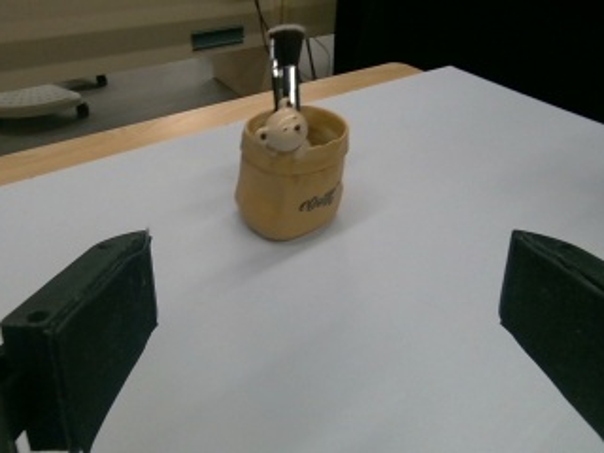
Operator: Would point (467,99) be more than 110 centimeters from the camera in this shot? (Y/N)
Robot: N
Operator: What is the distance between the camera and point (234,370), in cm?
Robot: 22.9 centimeters
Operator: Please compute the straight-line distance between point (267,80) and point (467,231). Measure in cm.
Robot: 160.1 centimeters
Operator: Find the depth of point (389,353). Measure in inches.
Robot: 9.6 inches
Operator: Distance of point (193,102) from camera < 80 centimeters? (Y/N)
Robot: N
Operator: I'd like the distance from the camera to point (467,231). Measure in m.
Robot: 0.338 meters
